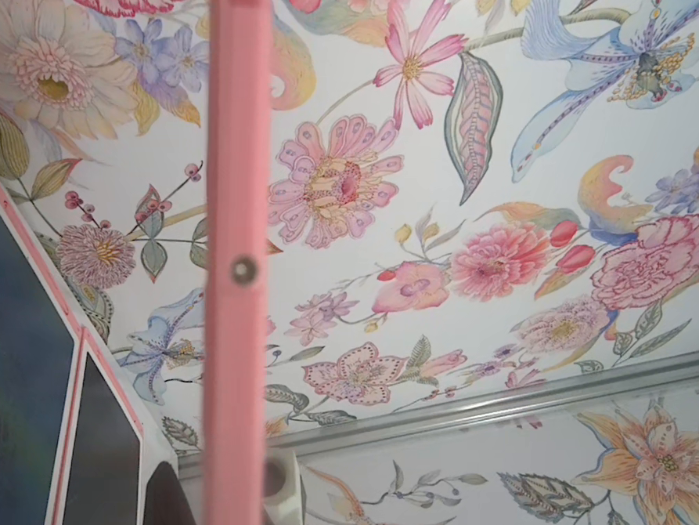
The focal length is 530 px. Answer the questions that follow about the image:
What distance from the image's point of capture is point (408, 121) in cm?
51.2

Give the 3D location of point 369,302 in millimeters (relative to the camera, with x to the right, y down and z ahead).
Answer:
(19, 48, 685)

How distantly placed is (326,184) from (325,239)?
70mm

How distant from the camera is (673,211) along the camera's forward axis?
71.3 centimetres

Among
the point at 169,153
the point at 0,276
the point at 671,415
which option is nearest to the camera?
the point at 0,276

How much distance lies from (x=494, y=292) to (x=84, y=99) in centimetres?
54.3

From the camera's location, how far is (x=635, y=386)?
37.80 inches

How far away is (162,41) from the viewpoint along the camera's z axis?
390mm

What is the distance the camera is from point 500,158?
579mm

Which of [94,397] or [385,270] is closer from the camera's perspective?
[94,397]

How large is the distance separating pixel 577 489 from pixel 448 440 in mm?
181

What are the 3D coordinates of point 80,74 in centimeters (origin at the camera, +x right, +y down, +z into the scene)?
(-21.2, -14.0, 38.4)

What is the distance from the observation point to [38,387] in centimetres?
36.5

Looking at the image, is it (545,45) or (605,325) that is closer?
(545,45)

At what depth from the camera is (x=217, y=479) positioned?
5.6cm

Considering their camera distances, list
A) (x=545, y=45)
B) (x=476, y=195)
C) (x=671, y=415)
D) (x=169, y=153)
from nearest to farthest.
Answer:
(x=169, y=153)
(x=545, y=45)
(x=476, y=195)
(x=671, y=415)

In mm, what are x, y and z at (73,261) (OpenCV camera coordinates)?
(-290, -2, 506)

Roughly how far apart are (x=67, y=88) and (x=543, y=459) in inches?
32.67

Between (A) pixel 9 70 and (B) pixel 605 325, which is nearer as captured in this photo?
(A) pixel 9 70

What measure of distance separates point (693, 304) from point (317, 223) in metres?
0.60

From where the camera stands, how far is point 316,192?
538mm

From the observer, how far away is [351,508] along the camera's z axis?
83.6 cm

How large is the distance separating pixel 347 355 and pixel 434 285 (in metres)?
0.15
